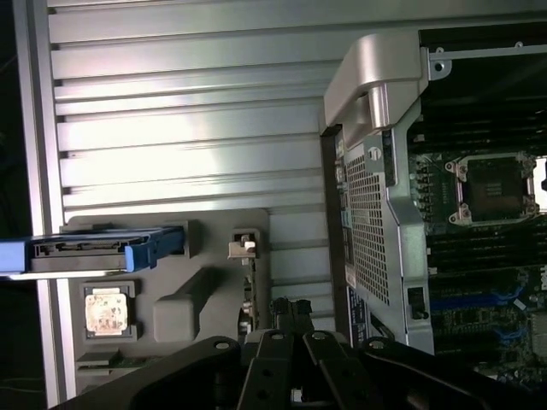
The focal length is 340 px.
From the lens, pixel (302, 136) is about 372 mm away.
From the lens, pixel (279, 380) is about 81 mm away.
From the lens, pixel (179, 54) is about 371 mm away.
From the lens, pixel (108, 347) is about 362 mm away.
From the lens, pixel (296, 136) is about 372 mm away.
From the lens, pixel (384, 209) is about 226 mm away.
